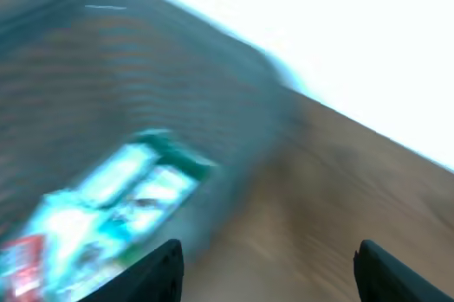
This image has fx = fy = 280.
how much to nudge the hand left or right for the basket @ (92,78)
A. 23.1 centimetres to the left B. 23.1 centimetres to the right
A
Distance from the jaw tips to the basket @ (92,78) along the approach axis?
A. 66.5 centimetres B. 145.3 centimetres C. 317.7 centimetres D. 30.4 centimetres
D
